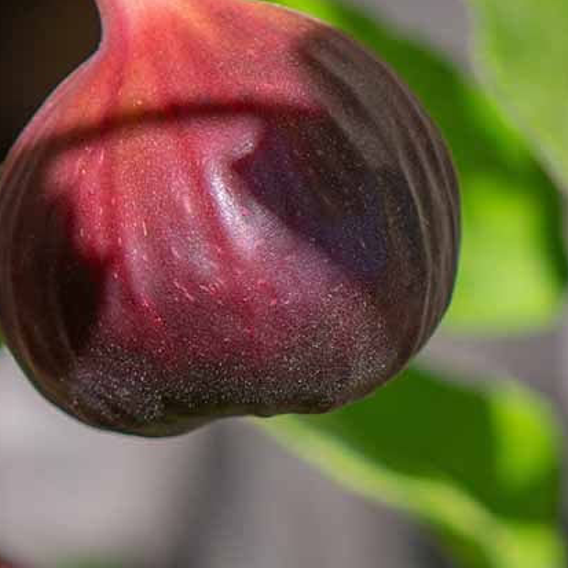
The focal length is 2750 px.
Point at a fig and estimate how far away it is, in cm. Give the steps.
Position in the image: (219, 212)
Edge pixels: (36, 113), (432, 330)
Span in pixels = sqrt((432 - 36)**2 + (330 - 113)**2) = 452 px
True span ~ 4.8 cm
Depth = focal length * true span / span in pixels = 2750 * 4.8 / 452 = 29.2 cm
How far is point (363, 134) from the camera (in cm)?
29.1
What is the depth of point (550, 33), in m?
0.32
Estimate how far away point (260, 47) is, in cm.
29.5
